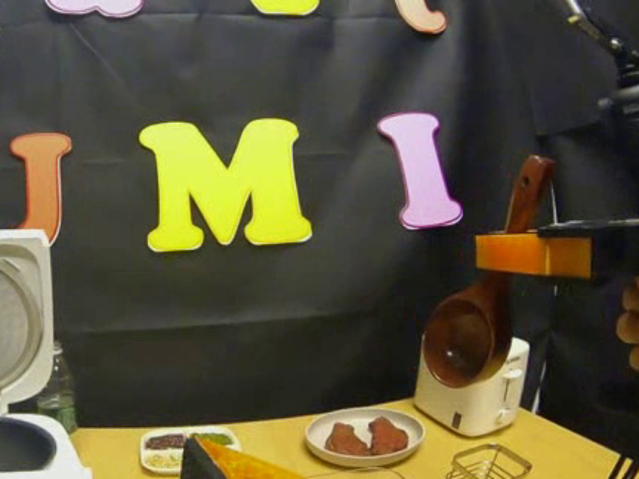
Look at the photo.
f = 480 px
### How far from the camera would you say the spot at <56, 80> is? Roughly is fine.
Estimated at 78 cm.

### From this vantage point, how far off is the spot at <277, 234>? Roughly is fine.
I'd estimate 94 cm.

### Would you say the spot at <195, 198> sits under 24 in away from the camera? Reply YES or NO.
NO.

